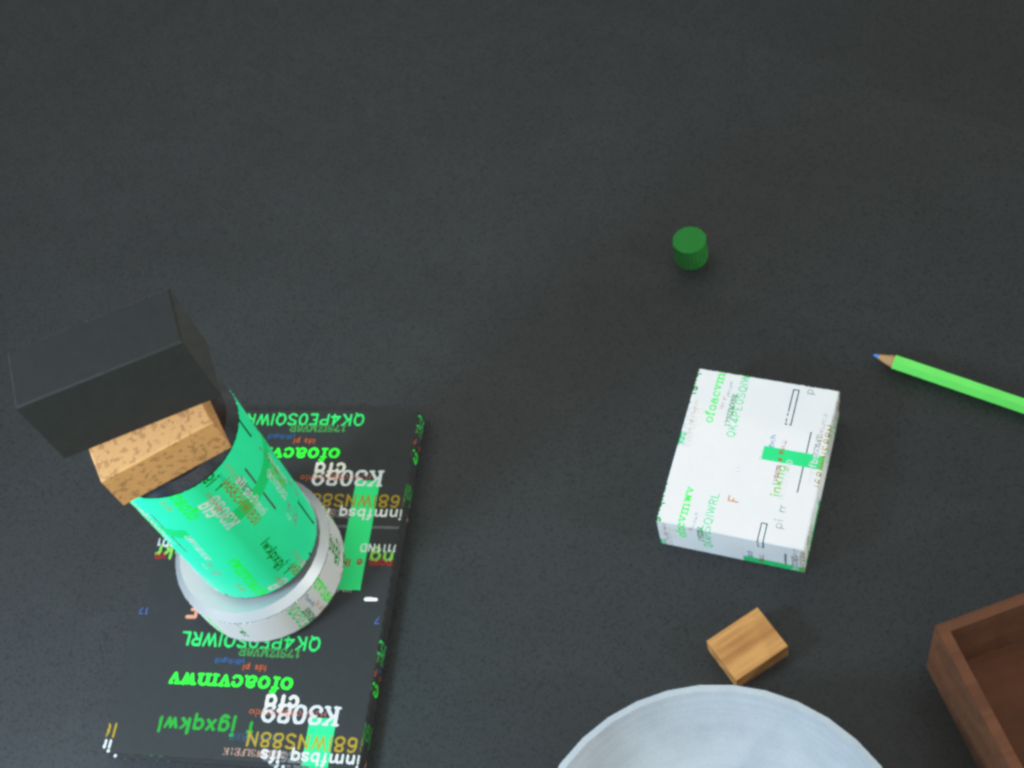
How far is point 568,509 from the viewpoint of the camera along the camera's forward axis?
72.4 cm

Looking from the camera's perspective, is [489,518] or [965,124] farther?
[965,124]

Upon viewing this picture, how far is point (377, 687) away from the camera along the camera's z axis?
68.8 cm

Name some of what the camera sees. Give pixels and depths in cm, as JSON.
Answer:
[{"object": "cap", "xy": [690, 248], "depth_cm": 78.0}, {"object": "block", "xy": [747, 647], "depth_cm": 65.2}]

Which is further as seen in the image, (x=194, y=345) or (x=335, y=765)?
(x=335, y=765)

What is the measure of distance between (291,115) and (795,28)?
1.136 ft

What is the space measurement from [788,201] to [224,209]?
36.9 centimetres

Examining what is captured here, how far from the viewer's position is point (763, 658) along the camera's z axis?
2.125 ft

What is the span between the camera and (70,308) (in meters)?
0.87

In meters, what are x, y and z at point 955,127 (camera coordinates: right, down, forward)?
(0.270, -0.156, 0.810)

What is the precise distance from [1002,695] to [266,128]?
1.948 ft

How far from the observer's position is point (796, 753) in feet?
2.00

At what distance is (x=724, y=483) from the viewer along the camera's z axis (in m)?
0.68

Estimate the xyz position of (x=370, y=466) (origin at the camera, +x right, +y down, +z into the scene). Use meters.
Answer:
(-0.080, 0.047, 0.751)

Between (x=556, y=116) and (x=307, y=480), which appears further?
(x=556, y=116)

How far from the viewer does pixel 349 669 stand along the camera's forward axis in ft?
2.26

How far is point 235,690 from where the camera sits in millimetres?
695

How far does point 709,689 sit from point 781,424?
0.503 ft
